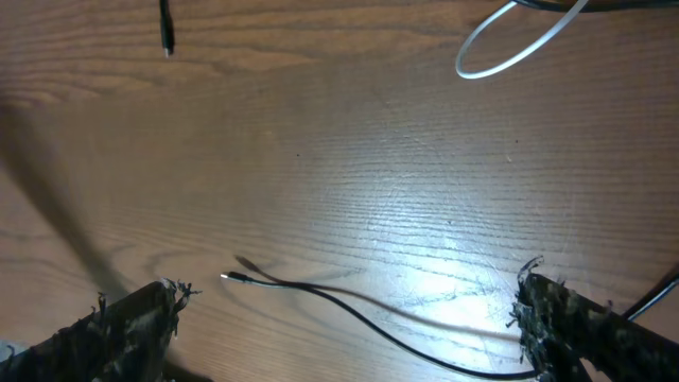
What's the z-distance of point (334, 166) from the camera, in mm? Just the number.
287
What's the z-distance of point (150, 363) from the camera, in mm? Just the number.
84
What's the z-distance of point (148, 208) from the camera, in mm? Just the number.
399
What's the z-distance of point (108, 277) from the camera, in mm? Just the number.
479
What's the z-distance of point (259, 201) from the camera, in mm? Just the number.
330
